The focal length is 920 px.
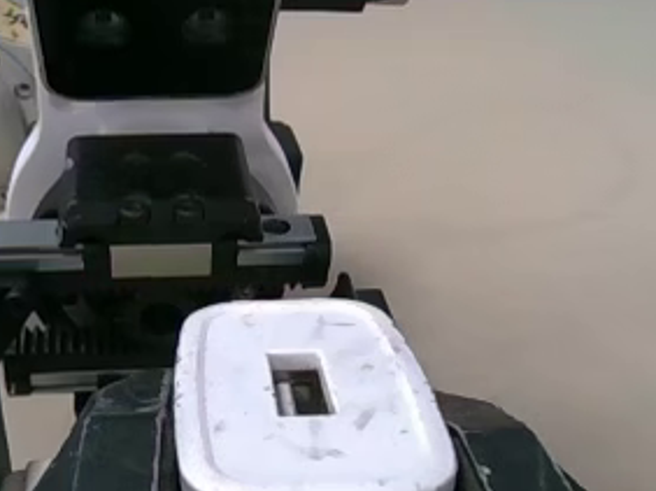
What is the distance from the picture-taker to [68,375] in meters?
0.17

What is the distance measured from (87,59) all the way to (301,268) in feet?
0.17

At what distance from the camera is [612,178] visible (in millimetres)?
374

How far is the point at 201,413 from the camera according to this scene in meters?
0.07

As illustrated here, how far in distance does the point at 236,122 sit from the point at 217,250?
0.090 feet

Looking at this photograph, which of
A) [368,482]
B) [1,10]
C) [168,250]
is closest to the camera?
[368,482]

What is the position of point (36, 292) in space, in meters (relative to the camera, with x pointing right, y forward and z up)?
(-0.052, 0.160, -0.008)

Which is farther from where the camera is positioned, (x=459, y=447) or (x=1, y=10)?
(x=1, y=10)

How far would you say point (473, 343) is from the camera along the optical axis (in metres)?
0.26

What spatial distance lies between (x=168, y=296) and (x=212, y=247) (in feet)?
0.04

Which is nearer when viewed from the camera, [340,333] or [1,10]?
[340,333]

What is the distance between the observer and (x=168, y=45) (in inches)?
6.09

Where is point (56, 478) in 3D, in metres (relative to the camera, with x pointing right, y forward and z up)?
(-0.021, 0.069, -0.018)

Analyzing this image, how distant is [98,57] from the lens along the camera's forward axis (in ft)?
0.51

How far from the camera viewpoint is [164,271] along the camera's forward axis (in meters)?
0.16

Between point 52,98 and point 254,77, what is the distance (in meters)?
0.04

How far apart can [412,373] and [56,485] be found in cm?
3.3

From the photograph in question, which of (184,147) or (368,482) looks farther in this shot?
(184,147)

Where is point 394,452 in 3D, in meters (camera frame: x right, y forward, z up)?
(0.005, 0.072, -0.016)

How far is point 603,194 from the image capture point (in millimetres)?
359

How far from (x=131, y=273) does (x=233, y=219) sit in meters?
0.02

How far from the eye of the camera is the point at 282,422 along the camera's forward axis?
7.4 centimetres

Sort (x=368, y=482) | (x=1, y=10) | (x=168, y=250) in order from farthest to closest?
(x=1, y=10)
(x=168, y=250)
(x=368, y=482)
